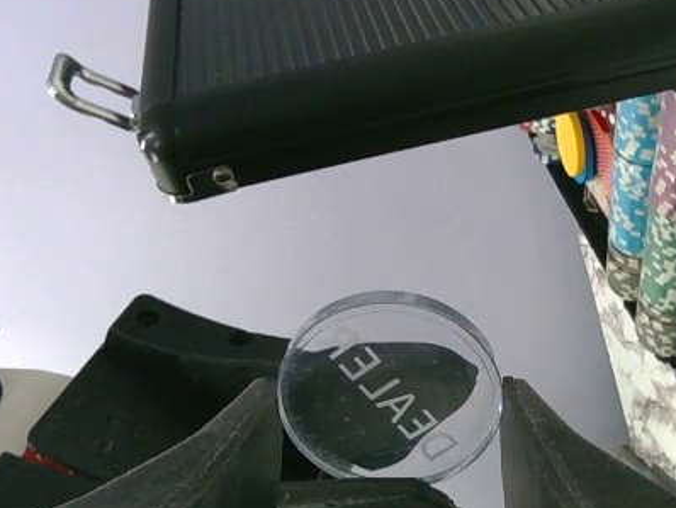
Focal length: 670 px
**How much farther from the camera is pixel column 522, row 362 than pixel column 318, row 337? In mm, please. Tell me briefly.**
Just about 554 mm.

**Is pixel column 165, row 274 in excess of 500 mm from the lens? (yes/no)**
Yes.

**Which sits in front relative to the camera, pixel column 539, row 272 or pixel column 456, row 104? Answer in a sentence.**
Pixel column 456, row 104 is closer.

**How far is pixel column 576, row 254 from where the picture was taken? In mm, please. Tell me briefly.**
About 687 mm.

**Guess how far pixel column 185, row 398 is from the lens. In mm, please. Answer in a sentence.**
I'd say 225 mm.

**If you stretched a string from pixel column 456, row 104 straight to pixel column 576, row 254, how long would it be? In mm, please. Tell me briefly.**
Just about 519 mm.

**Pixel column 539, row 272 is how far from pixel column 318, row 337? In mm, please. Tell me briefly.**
Straight line: 591 mm.

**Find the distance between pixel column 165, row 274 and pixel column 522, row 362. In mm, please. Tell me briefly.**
389 mm or so.

